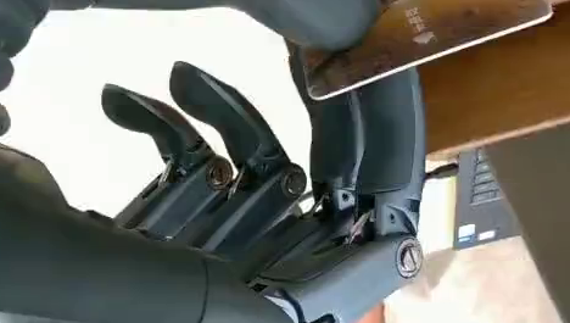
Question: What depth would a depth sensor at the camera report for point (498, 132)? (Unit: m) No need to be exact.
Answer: roughly 0.15 m

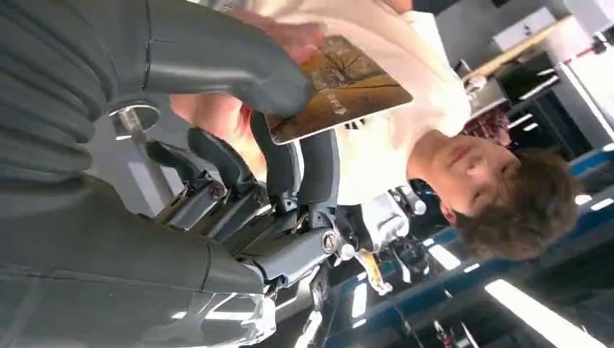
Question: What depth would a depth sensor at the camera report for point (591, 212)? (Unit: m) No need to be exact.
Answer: roughly 3.08 m

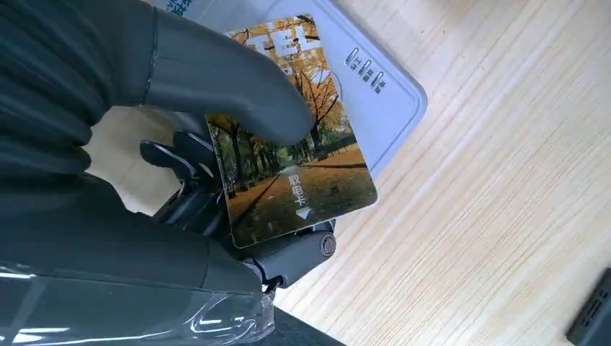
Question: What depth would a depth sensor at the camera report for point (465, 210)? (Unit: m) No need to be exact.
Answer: roughly 0.20 m

